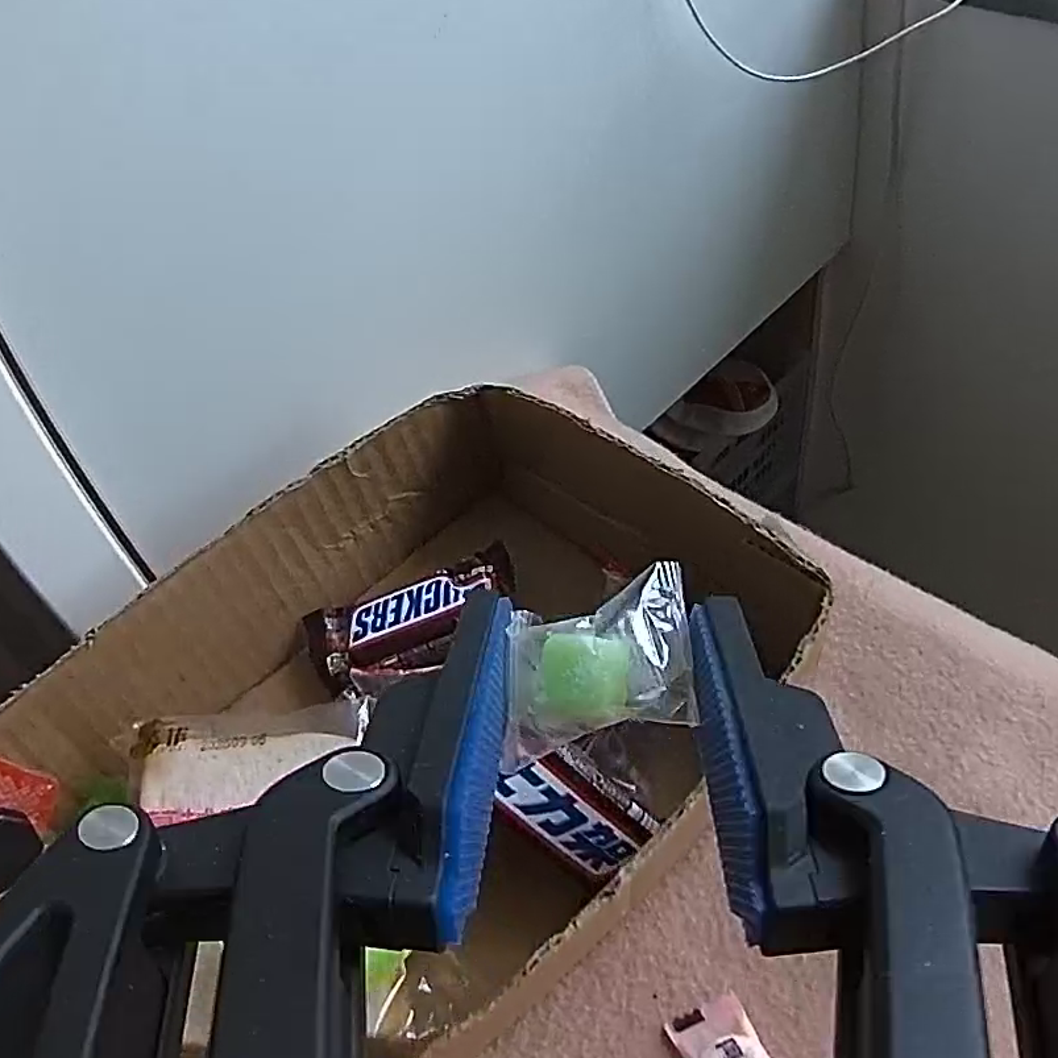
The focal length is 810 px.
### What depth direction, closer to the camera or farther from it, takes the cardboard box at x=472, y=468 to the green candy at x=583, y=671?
closer

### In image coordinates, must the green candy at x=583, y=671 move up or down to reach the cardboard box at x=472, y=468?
up

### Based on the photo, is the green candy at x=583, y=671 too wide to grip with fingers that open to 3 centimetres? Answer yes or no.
No.

